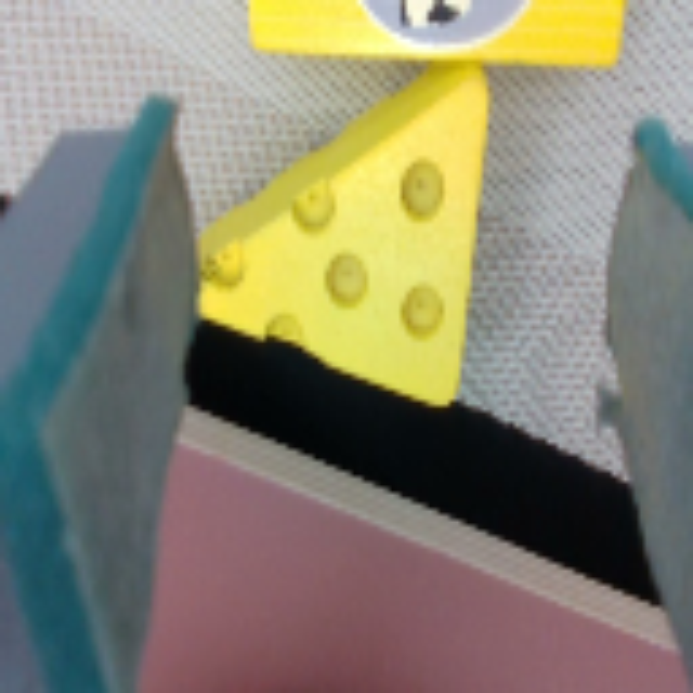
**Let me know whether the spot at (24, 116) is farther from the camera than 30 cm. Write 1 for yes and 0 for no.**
0

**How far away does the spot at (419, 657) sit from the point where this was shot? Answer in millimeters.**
156 mm

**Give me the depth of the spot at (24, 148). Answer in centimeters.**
16.0 cm

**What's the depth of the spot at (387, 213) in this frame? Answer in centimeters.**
13.6 cm

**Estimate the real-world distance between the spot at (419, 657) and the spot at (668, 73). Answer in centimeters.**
11.9 cm

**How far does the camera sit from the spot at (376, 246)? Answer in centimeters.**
13.8 cm

